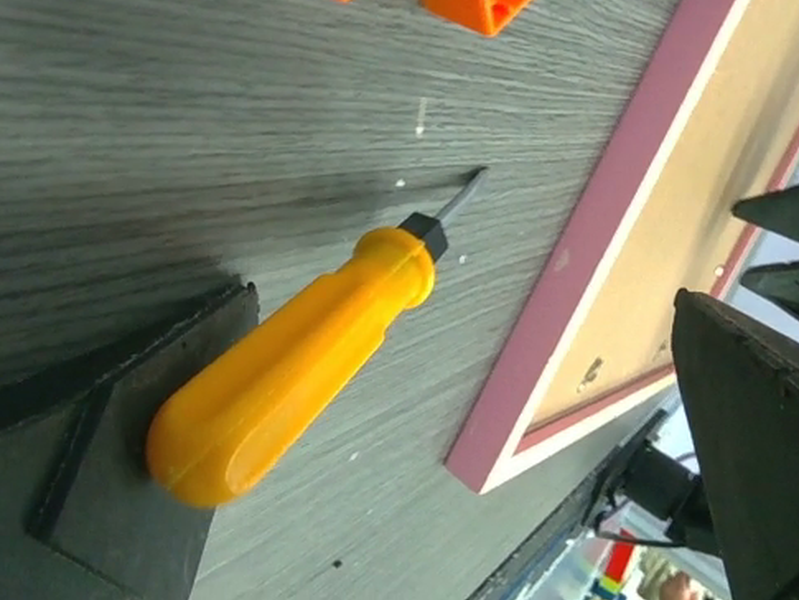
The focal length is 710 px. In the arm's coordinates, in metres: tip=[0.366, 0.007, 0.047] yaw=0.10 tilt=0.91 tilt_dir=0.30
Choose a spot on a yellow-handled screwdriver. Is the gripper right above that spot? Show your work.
Yellow-handled screwdriver: pixel (231, 421)
Going straight down, the gripper lands at: (429, 278)
Gap right in the image: about -0.053 m
Gap up in the image: about 0.018 m (measured in the arm's xy plane; from this camera angle, the point appears below the landing spot)
Image right, in the arm's axes = (cos(yaw), sin(yaw)) = (cos(0.10), sin(0.10)) = (0.995, 0.100)
Image up, in the arm's axes = (-sin(yaw), cos(yaw)) = (-0.100, 0.995)
Move = gap right * image right + gap up * image up = -0.053 * (0.995, 0.100) + 0.018 * (-0.100, 0.995) = (-0.055, 0.013) m
New position = tip + move = (0.366, 0.007) + (-0.055, 0.013) = (0.311, 0.020) m
Length of the move = sqrt((-0.055)^2 + 0.013^2) = 0.057 m
Lined up (within 0.02 m)? 0.057 >= 0.02, so no
